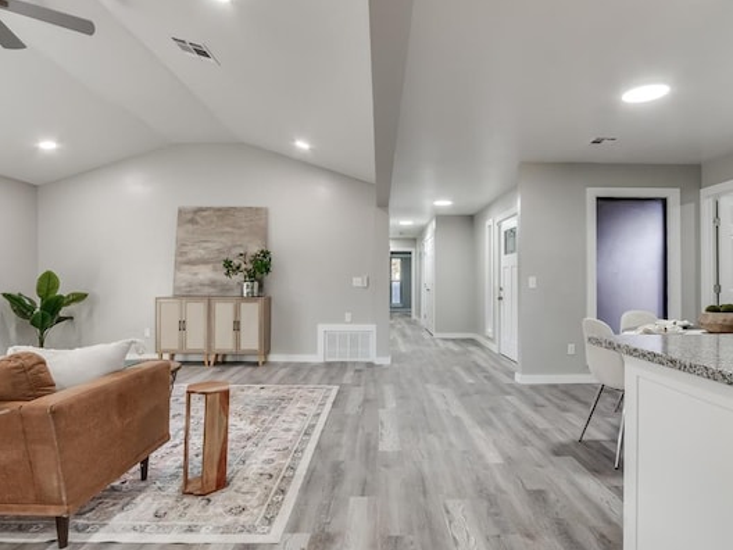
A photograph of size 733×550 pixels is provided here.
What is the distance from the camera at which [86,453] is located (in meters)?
1.84

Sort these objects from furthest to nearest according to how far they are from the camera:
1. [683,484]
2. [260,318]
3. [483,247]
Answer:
1. [483,247]
2. [260,318]
3. [683,484]

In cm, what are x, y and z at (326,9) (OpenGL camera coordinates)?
(-21, 146, -237)

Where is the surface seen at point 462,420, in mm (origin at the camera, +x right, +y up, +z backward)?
(757, -1126, -3343)

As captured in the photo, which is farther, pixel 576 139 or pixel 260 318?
pixel 260 318

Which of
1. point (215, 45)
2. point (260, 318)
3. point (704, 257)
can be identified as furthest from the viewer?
point (260, 318)

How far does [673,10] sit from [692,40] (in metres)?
0.34

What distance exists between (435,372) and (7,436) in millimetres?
4054

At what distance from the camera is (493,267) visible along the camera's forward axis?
658 centimetres

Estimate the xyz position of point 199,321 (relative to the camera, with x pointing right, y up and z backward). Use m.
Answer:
(-2.05, -0.57, -5.46)

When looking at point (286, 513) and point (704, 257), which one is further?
point (704, 257)

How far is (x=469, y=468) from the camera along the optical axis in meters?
2.48

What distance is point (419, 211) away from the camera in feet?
24.6

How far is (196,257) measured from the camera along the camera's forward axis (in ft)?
19.1

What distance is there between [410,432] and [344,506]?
3.52ft

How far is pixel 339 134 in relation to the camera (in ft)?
13.7

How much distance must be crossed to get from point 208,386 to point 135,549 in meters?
0.71

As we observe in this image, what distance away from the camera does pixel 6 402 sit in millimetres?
1753

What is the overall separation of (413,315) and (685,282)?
833cm

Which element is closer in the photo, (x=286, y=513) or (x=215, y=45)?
(x=286, y=513)

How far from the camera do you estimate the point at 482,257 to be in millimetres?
7237

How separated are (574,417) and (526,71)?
2566mm

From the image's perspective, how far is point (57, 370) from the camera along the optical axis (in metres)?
1.97
